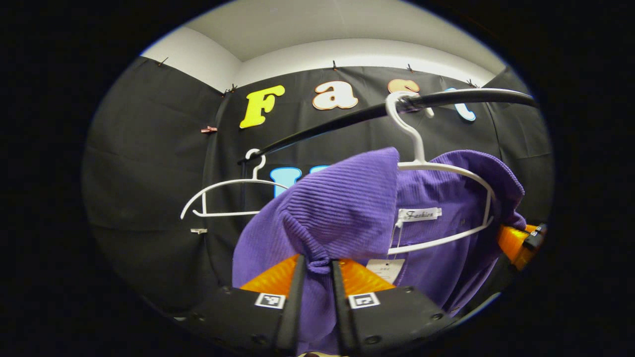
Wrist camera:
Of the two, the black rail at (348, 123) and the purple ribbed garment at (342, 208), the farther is the black rail.
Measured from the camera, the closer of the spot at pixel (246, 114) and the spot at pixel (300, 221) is the spot at pixel (300, 221).
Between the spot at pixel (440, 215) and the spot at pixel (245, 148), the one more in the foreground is the spot at pixel (440, 215).
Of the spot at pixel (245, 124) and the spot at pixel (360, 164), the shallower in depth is the spot at pixel (360, 164).
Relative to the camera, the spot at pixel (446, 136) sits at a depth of 584 millimetres.
